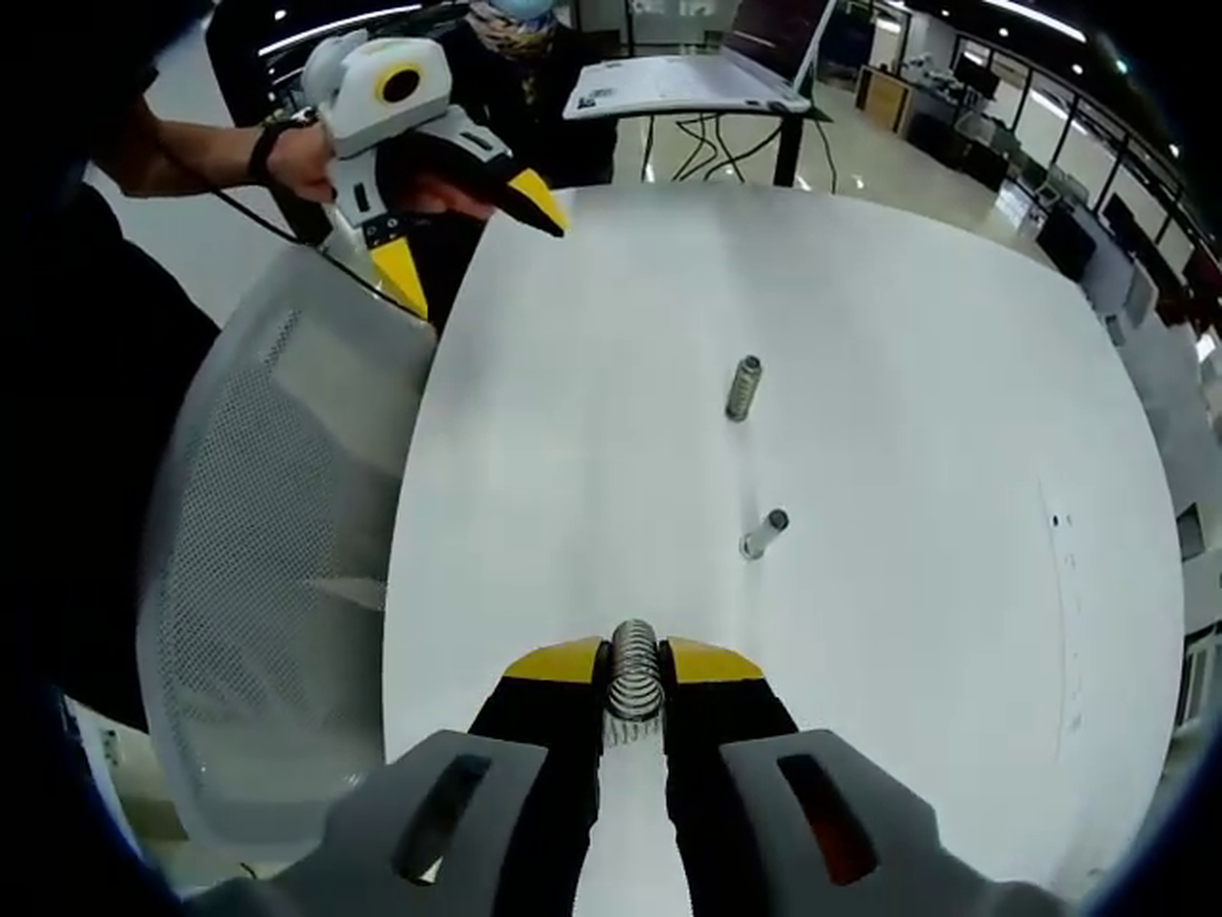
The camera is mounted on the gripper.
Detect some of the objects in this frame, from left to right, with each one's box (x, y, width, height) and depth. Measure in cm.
silver metal cylinder: [726, 355, 36, 67], 24.4 cm
silver metal cylinder: [741, 508, 48, 52], 22.4 cm

